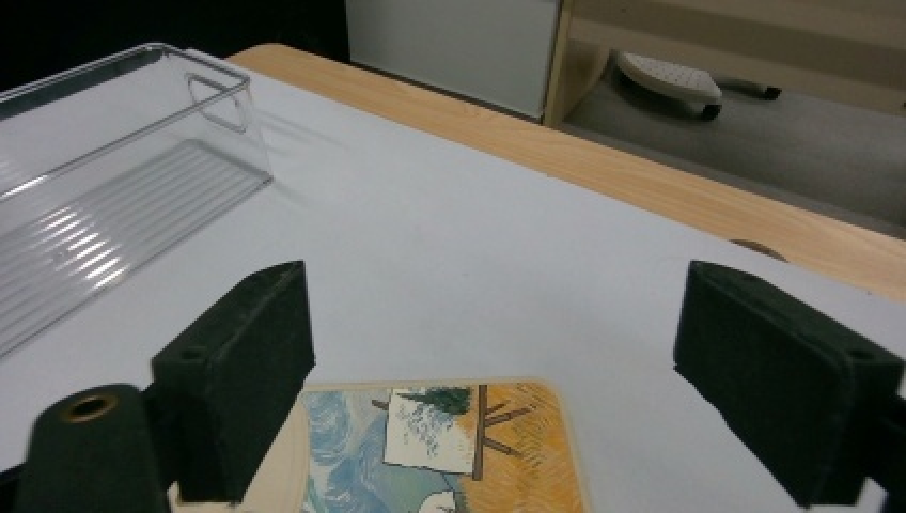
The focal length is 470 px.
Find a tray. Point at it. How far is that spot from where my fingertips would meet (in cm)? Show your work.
Where the fingertips would meet: at (488, 291), depth ≈ 11.2 cm
Tray: at (107, 122), depth ≈ 31.4 cm
Forward = object depth - fingertip depth = 31.4 - 11.2 = 20.2 cm
Right of the fingertips ≈ -24.3 cm
Down from the fingertips ≈ -10.0 cm
Total distance = √(forward² + right² + down²) = √(20.2² + (-24.3)² + (-10.0)²) = 33.1 cm
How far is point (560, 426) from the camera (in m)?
0.196
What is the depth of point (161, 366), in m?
0.063
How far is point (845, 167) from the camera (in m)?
1.444
